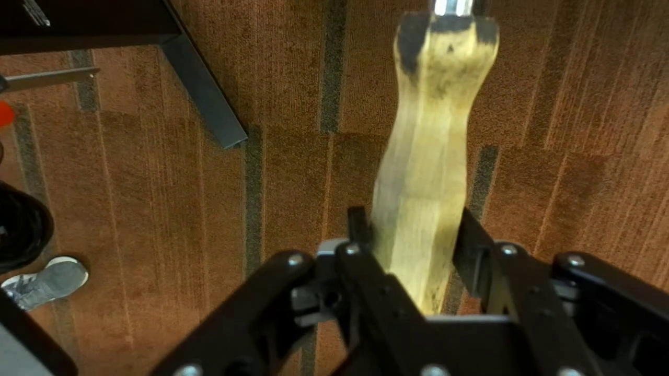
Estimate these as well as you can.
> Distance of the surface at column 204, row 282 from the lens? Reply in plain English.
I'd say 1184 mm.
> Which is the more distant of the surface at column 537, row 345 and the surface at column 10, row 170? Reply in plain English.
Farther: the surface at column 10, row 170
> Say which is more distant from the camera: the surface at column 422, row 121 or the surface at column 293, row 72. Reply in plain English.
The surface at column 293, row 72 lies farther out.
> The surface at column 161, row 30: less than 400 mm from camera?
no
